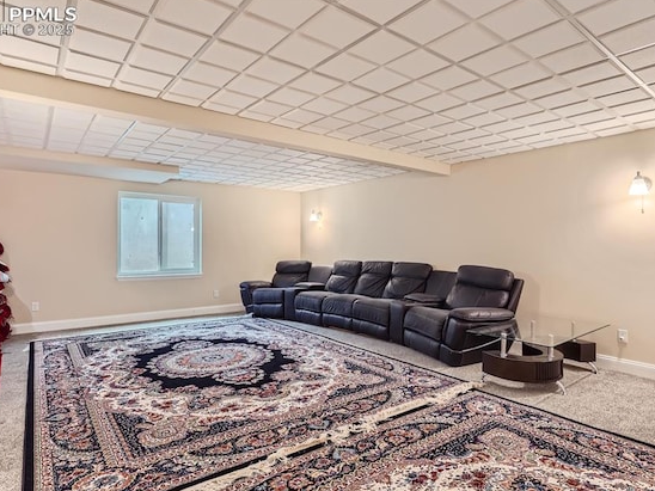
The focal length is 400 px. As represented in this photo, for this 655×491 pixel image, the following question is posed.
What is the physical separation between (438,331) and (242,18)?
3266mm

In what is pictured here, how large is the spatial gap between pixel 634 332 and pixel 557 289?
2.46 ft

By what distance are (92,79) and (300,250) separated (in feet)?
18.6

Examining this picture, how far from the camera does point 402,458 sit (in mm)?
2157

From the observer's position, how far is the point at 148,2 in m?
1.85

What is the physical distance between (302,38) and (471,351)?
10.4 ft

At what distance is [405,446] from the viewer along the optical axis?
7.51 ft

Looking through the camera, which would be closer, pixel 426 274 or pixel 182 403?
pixel 182 403

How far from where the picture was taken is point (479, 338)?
399 cm

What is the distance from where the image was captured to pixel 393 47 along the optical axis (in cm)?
231

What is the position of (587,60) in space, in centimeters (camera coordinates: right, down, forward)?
(155, -111, 247)

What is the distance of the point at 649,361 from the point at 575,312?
71 cm

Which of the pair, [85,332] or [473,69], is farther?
[85,332]

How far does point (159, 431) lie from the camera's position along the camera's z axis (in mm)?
2408

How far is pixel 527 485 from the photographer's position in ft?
6.41

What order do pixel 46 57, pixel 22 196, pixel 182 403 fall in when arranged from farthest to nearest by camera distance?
pixel 22 196, pixel 182 403, pixel 46 57

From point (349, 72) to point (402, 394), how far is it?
2.37 metres

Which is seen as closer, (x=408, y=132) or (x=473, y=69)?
(x=473, y=69)

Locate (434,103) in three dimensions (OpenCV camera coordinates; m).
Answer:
(0.84, -1.12, 3.19)

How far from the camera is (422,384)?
3.33 metres

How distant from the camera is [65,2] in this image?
182 cm

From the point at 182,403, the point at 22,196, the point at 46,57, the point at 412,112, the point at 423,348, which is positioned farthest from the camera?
the point at 22,196

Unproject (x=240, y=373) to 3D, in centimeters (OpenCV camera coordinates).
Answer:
(-78, 114, 351)
